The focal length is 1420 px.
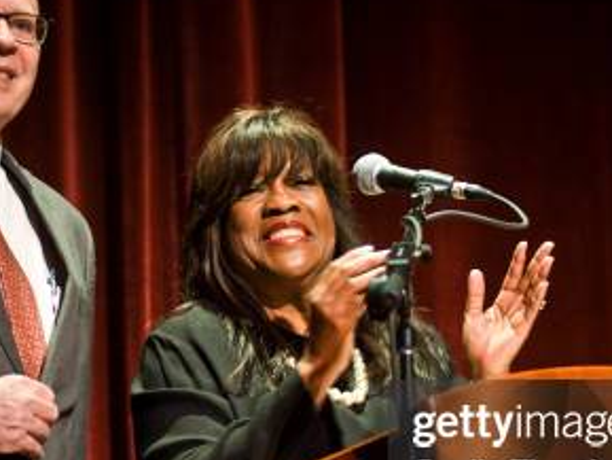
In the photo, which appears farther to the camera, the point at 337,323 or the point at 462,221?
the point at 462,221

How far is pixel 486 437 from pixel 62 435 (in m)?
0.88

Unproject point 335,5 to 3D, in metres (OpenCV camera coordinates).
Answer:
(0.06, -0.49, 3.14)

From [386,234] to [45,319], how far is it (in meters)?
1.15

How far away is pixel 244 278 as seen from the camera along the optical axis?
7.85 feet

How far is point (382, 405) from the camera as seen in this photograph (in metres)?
2.28

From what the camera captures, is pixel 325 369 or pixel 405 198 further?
pixel 405 198

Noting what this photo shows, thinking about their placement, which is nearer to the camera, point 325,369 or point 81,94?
point 325,369

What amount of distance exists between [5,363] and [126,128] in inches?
40.4

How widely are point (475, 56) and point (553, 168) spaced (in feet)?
1.03

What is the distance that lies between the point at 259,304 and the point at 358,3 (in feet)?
3.62

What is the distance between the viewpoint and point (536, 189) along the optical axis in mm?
3251

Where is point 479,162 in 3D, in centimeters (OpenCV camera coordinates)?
(39, -15, 323)

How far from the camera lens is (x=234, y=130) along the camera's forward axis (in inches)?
97.6

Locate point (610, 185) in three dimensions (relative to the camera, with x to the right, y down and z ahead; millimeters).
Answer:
(699, -101, 3283)

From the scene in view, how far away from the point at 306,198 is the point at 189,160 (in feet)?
1.91

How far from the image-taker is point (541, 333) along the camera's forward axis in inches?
126

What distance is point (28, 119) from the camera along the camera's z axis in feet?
9.50

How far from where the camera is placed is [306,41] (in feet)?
10.2

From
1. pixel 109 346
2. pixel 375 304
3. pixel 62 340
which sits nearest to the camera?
pixel 375 304

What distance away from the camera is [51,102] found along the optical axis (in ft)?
9.49

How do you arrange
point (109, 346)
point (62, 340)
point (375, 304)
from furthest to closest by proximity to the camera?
point (109, 346), point (62, 340), point (375, 304)

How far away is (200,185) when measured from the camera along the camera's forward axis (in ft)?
8.04
